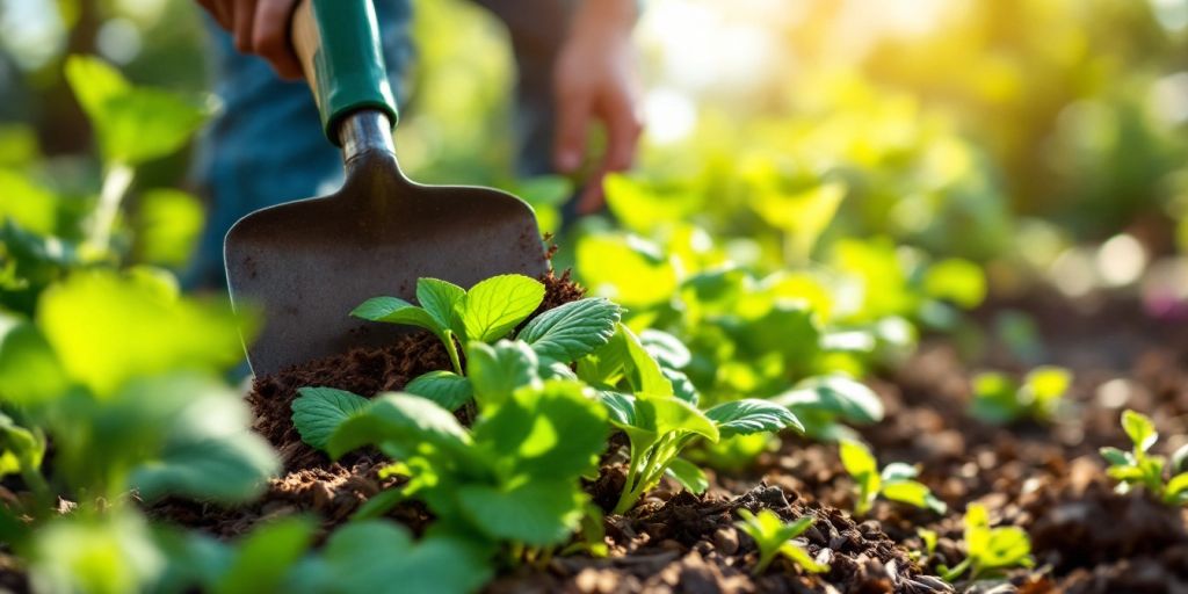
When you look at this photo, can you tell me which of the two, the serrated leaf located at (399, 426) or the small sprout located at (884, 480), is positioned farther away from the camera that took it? small sprout
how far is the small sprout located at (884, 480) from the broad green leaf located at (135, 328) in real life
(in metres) 0.508
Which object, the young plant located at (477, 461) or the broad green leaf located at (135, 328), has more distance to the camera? young plant
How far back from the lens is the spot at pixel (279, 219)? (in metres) 0.899
